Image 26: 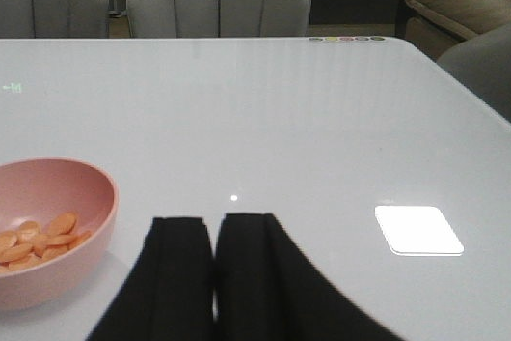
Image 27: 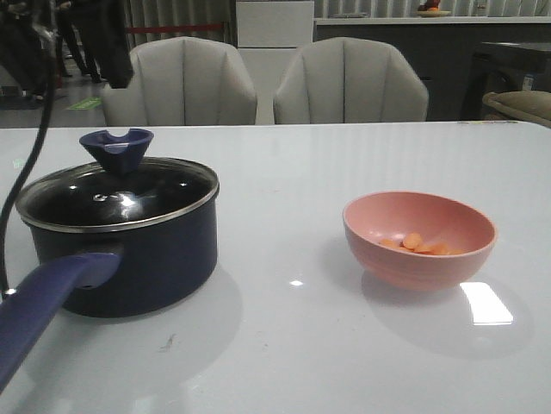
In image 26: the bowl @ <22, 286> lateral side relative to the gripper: left
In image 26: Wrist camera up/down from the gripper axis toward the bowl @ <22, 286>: down
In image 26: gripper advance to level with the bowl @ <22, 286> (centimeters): 12.0
